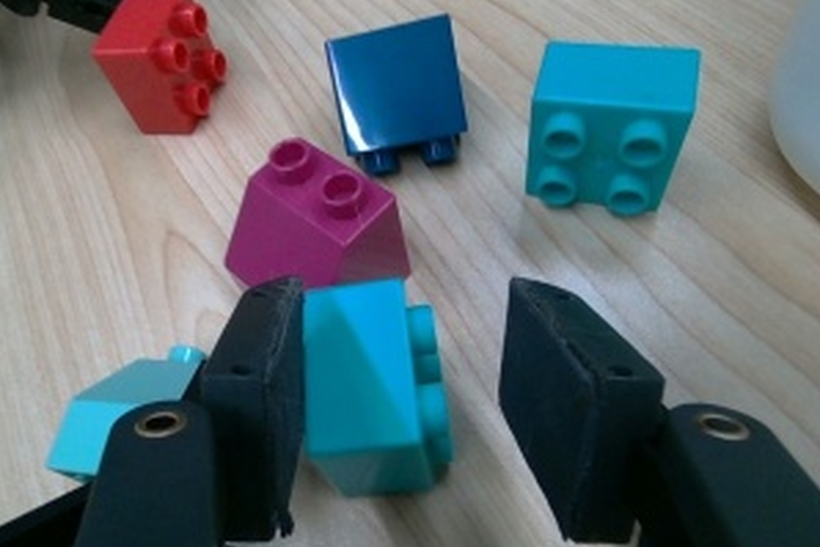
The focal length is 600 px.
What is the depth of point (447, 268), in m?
0.146
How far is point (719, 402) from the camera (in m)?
0.118
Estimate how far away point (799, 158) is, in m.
0.126
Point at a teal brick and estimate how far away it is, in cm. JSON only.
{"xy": [615, 94], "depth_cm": 12.2}
